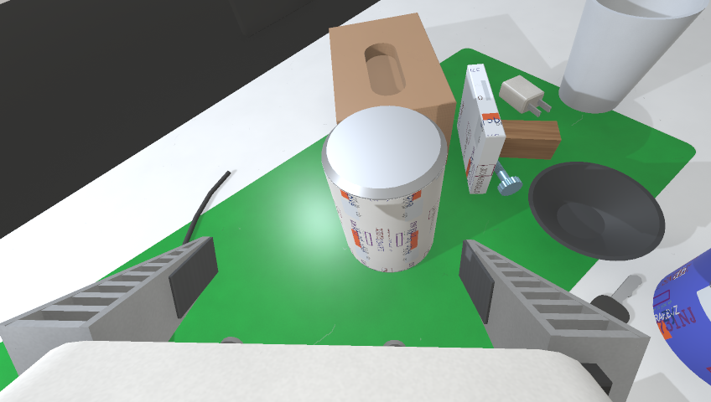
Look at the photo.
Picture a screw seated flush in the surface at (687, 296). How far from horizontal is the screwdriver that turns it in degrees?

2°.

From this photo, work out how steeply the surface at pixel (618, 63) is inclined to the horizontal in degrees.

83°.

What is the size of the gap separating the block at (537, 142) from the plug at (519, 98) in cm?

2.7 centimeters.

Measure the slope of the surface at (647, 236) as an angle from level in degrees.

42°.

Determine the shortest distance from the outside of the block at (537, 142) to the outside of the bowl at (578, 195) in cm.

2.3 centimeters.

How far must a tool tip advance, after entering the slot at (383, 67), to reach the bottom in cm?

1.3 centimeters.

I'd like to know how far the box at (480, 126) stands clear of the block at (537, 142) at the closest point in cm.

1.2 centimeters.

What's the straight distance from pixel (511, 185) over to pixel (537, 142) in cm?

5.2 centimeters.

